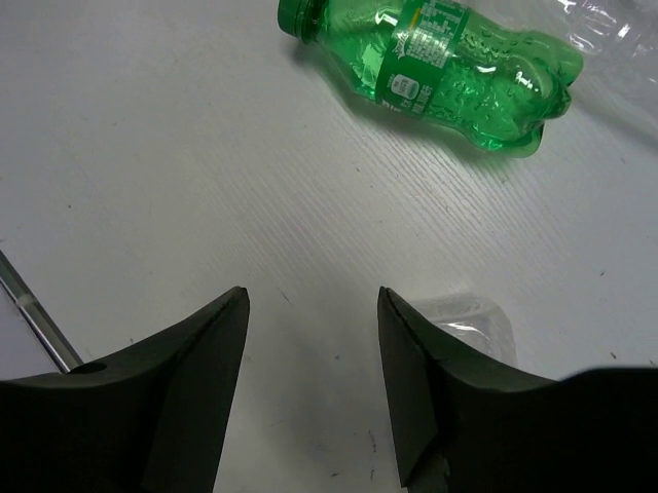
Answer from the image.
A string stretched from point <466, 117> to point <386, 97> would measure 4.3 cm.
A string stretched from point <95, 445> to point <348, 235> would measure 21.3 cm.
A string stretched from point <207, 255> to point <382, 248> would measure 12.0 cm.
Of point <466, 117> and point <95, 445>, the shallower in depth is point <95, 445>.
Checking point <452, 124> against point <207, 255>, the farther from the camera turns out to be point <207, 255>.
